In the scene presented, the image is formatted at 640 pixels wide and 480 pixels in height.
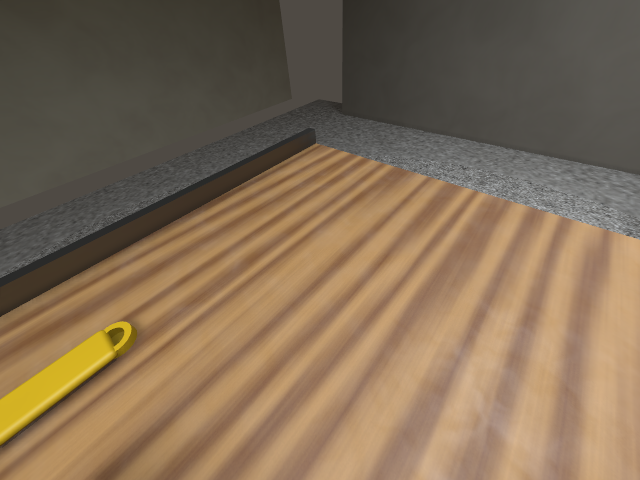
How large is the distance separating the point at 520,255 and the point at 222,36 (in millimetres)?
3962

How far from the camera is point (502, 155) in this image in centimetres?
231.8

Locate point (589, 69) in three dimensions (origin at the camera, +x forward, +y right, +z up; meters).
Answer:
(1.817, 2.055, 1.300)

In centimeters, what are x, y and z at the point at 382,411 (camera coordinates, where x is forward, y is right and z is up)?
(23.8, 6.3, -17.2)

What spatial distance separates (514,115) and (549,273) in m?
2.715

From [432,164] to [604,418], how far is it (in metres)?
2.380

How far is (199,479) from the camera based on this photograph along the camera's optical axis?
0.212 m

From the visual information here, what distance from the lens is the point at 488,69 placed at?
217.9cm

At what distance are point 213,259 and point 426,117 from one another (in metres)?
3.089

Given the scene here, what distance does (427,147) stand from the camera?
253.5cm

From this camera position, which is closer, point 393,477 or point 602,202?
point 393,477

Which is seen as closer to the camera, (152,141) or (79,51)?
(79,51)

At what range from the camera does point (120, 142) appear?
2.660 metres

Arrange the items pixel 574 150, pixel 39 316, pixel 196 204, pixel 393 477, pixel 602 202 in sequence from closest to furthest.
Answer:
pixel 393 477 < pixel 39 316 < pixel 196 204 < pixel 602 202 < pixel 574 150

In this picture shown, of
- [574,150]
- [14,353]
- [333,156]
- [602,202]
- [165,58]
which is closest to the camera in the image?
[14,353]

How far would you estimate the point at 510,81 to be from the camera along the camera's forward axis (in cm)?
213.1

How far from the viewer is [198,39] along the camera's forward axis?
2.802 meters

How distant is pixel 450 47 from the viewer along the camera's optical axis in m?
2.263

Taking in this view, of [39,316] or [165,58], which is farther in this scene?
[165,58]

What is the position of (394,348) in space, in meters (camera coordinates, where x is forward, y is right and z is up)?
(0.280, 0.088, -0.128)

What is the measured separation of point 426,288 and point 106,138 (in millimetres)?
3499

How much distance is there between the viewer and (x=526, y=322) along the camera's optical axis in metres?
0.292

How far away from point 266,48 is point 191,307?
4.280 meters
